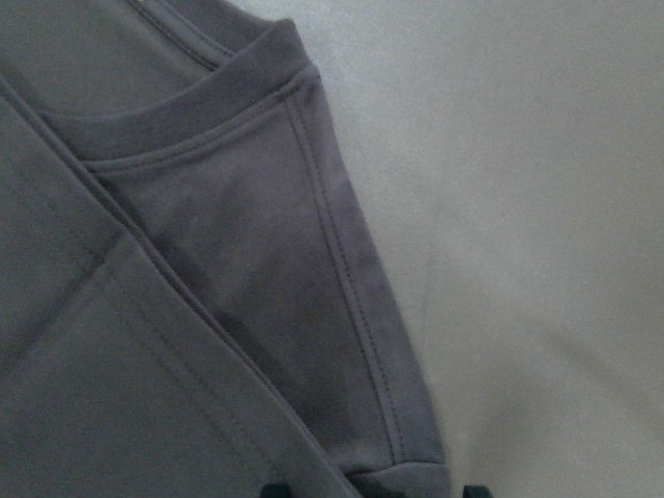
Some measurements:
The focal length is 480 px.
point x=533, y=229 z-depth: 6.2 inches
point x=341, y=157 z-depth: 6.4 inches
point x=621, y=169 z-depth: 6.2 inches
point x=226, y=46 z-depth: 6.6 inches
